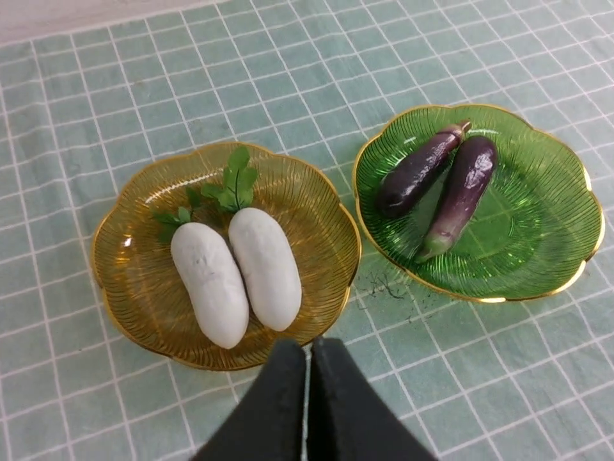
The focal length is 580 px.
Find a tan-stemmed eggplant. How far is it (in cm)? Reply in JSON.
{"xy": [407, 183], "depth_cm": 58.3}
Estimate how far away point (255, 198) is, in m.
0.605
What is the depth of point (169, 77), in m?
0.705
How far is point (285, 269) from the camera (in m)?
0.516
